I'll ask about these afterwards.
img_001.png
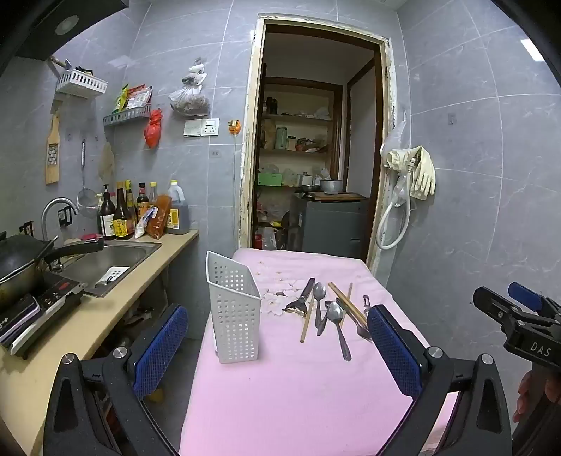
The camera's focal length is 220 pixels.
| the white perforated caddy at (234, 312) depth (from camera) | 0.28 metres |
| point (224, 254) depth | 1.06 metres |
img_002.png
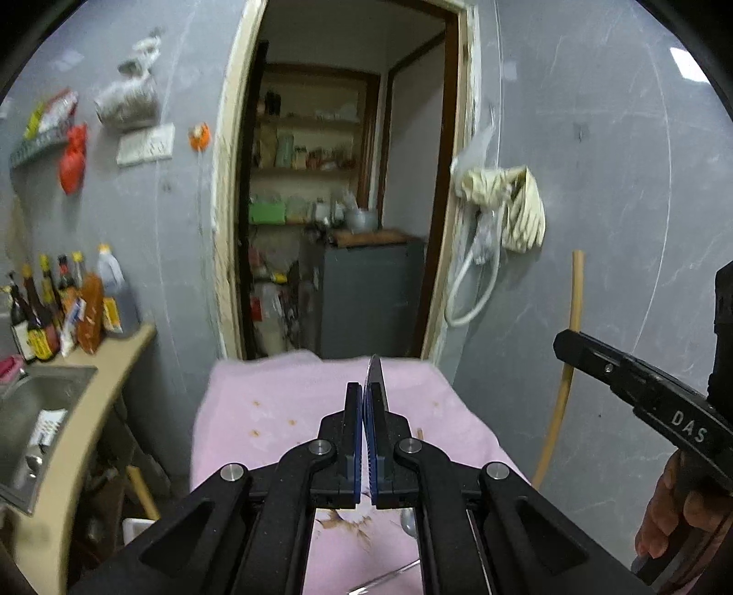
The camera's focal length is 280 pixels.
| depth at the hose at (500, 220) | 0.68 metres |
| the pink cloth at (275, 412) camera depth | 0.44 metres |
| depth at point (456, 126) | 0.72 metres |
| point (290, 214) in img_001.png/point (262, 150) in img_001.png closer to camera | point (290, 214) in img_001.png |
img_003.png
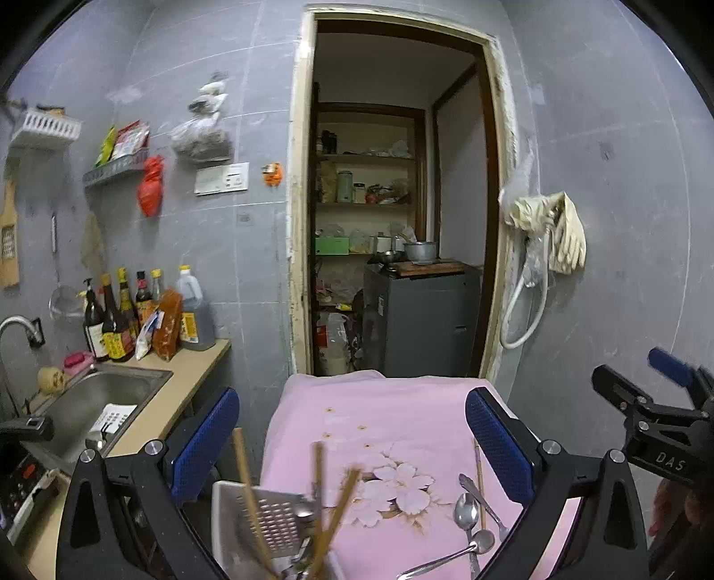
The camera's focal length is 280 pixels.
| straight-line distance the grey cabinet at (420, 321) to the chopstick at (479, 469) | 0.92 metres |
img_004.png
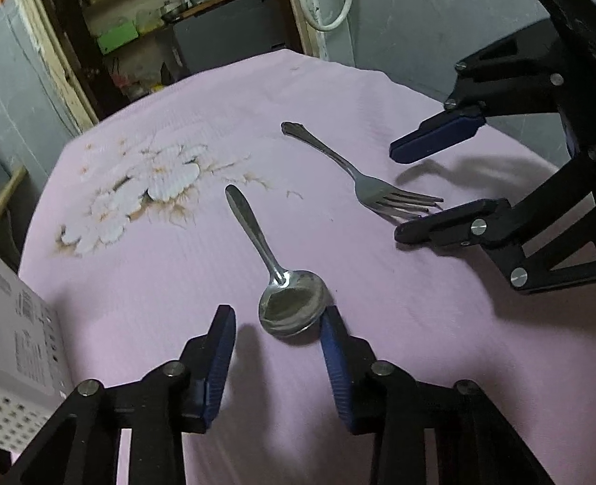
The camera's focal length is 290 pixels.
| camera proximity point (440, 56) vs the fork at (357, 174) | the fork at (357, 174) |
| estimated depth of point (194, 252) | 0.18 metres |
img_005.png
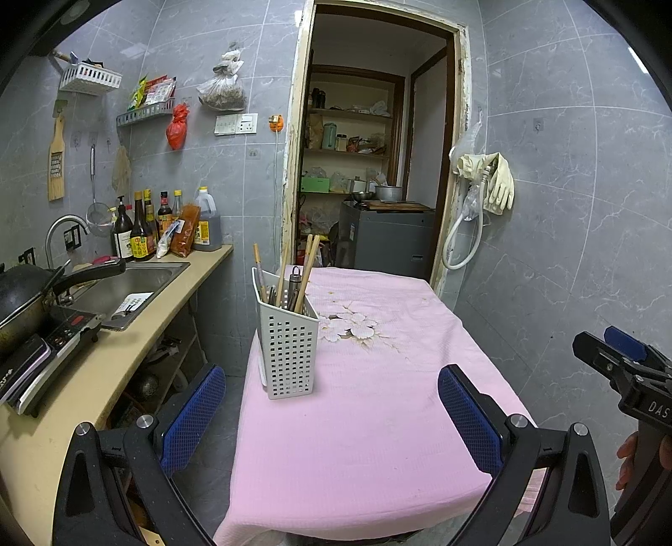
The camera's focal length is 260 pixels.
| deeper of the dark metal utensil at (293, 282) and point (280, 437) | the dark metal utensil at (293, 282) |
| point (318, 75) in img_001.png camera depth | 1.89 metres |
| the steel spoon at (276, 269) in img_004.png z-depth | 0.15 metres |
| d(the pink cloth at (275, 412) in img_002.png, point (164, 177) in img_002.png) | 0.63 metres |
